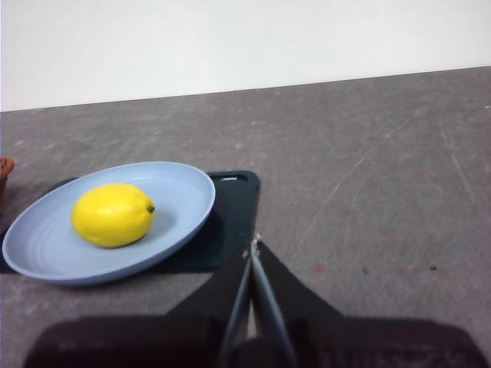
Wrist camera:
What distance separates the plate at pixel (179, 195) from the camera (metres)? about 0.388 m
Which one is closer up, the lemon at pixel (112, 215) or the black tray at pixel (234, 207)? the lemon
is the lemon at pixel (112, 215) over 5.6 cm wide yep
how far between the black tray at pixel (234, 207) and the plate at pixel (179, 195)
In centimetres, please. about 6.5 cm
